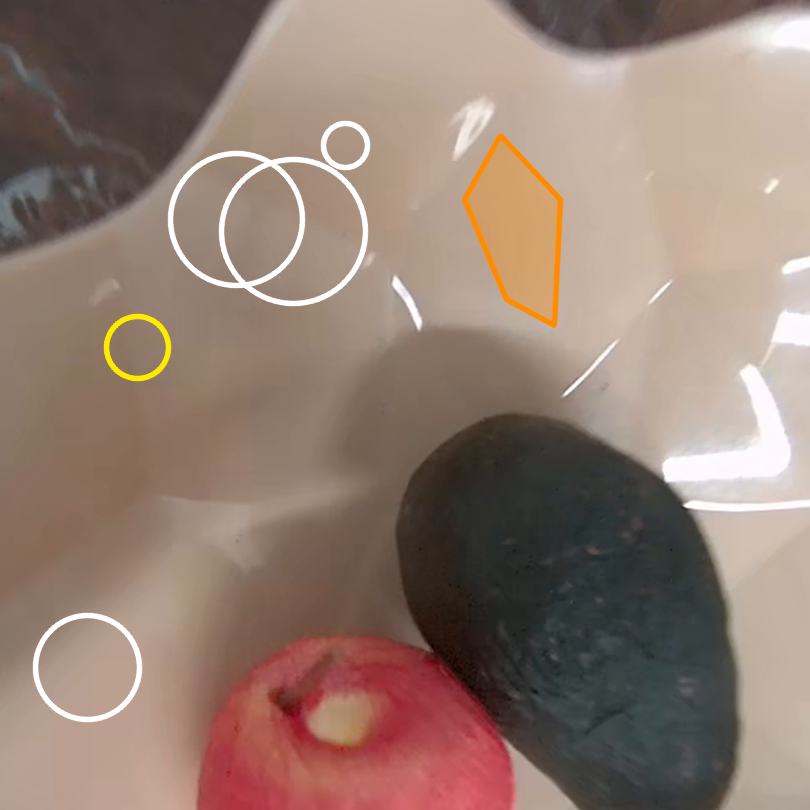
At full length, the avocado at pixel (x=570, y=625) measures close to 8.4 centimeters.
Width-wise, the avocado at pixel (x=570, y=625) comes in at 5.1 centimeters.
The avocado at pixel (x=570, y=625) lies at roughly 14.5 centimeters from the camera.
